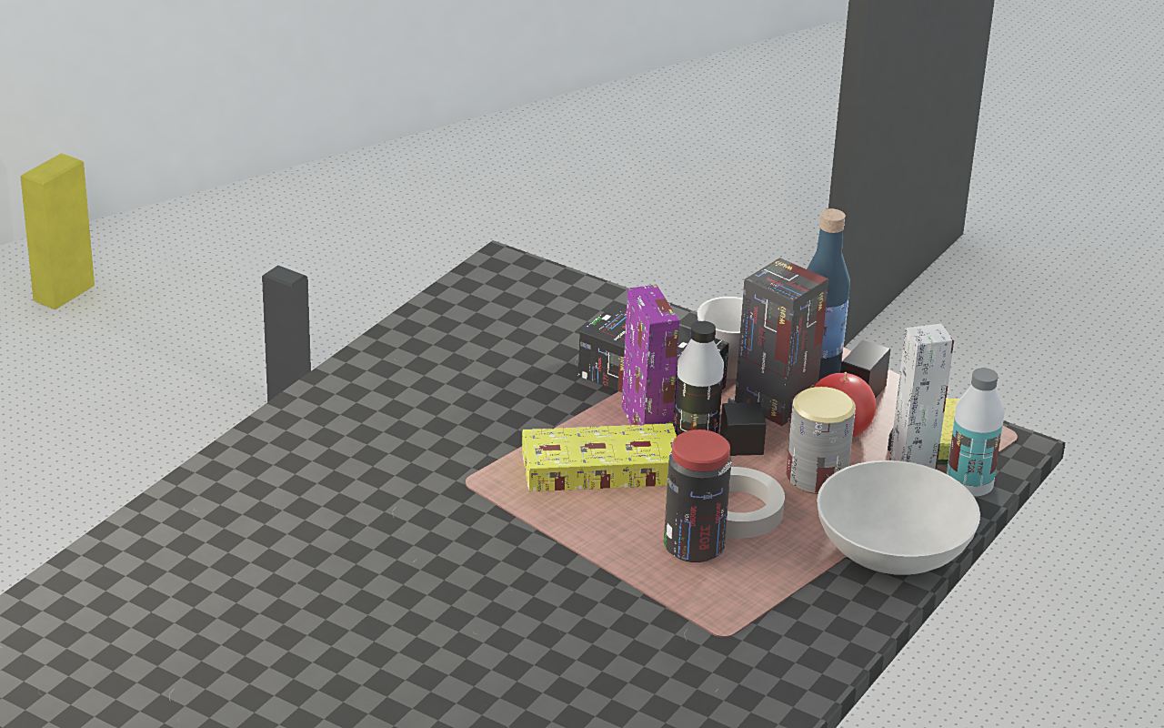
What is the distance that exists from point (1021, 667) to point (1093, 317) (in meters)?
1.152

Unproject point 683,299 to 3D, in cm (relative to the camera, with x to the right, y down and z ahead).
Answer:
(20.5, -13.0, 495.1)

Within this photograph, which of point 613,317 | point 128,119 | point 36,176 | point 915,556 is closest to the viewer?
point 915,556

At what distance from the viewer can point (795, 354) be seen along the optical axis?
299.7 centimetres

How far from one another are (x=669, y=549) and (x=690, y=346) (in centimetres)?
26.6

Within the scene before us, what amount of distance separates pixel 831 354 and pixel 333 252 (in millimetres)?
2141

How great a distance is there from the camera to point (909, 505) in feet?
9.445

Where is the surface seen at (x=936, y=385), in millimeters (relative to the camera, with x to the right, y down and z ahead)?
(417, 25, 2881)

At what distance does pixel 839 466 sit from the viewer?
2.905 metres

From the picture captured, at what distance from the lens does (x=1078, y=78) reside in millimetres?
5871

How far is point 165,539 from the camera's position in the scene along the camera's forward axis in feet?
9.223

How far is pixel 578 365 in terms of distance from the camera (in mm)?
3114

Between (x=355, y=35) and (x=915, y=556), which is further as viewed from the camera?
(x=355, y=35)

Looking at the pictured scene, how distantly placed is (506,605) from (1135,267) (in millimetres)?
2733

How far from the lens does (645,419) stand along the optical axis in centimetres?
297.7

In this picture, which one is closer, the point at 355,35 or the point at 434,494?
the point at 434,494

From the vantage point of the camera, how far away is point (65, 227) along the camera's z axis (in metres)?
4.781
